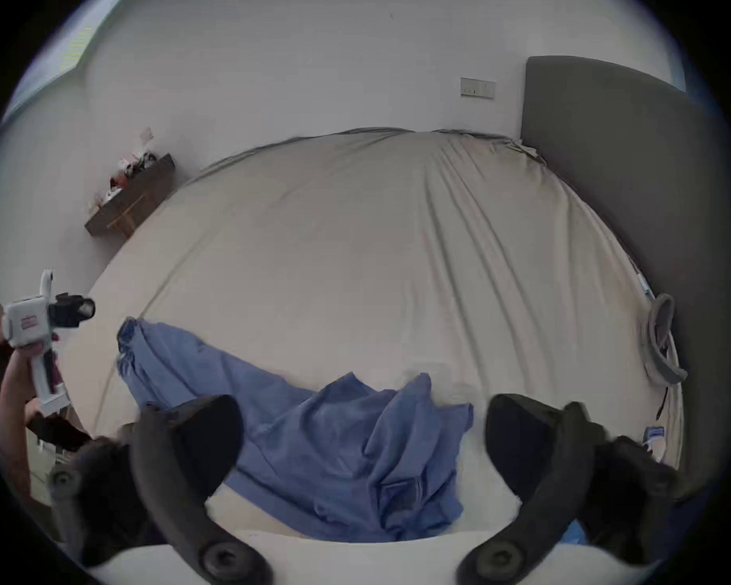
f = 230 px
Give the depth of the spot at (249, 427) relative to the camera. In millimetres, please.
211
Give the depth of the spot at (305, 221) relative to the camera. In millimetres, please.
470
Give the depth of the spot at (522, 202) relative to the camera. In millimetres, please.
459
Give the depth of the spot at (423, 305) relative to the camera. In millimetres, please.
307
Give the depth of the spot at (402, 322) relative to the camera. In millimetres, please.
293
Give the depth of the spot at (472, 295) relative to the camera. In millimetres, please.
309
